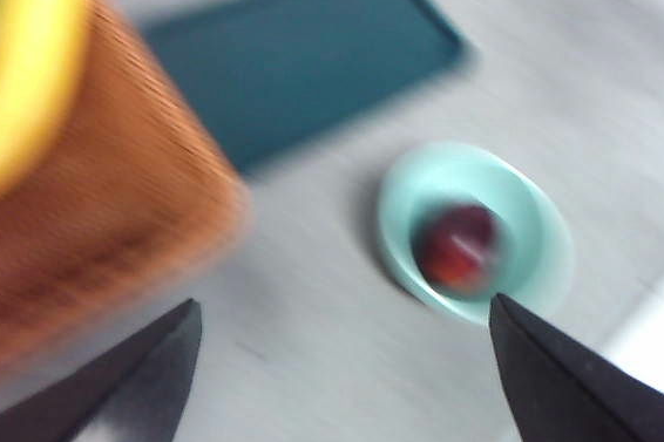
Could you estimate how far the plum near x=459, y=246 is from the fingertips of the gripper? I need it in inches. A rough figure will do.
9 in
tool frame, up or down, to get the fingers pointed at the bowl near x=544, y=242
down
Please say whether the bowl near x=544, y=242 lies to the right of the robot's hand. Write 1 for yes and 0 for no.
1
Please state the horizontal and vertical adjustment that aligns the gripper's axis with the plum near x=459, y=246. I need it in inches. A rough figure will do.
3 in to the right, then 3 in down
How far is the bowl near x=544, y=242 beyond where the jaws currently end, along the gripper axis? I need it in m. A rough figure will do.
0.23 m
